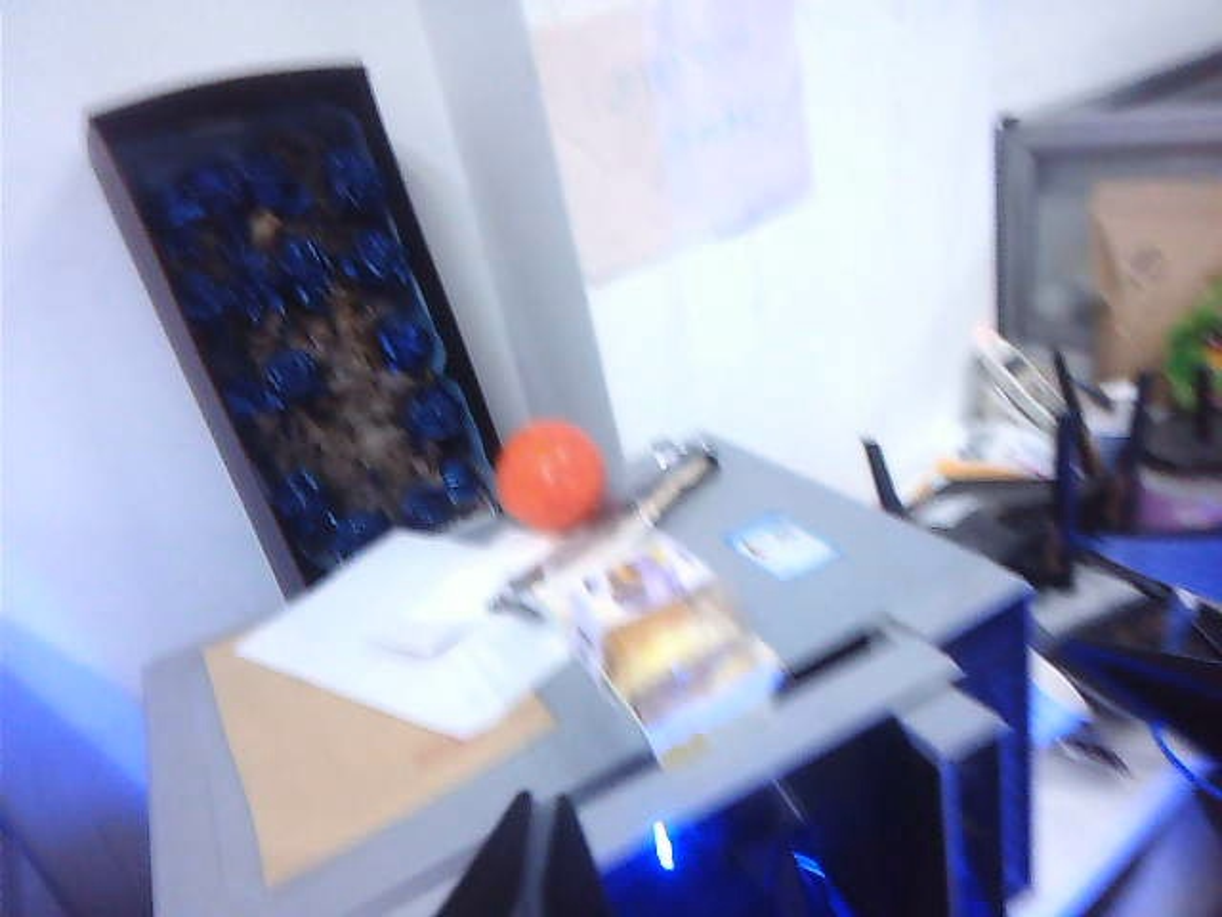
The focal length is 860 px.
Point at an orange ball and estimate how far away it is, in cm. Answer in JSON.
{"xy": [548, 467], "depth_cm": 57.8}
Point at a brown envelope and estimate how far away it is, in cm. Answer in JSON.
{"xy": [333, 768], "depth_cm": 43.7}
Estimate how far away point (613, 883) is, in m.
0.367
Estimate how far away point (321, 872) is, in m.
0.380
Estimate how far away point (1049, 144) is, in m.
1.162
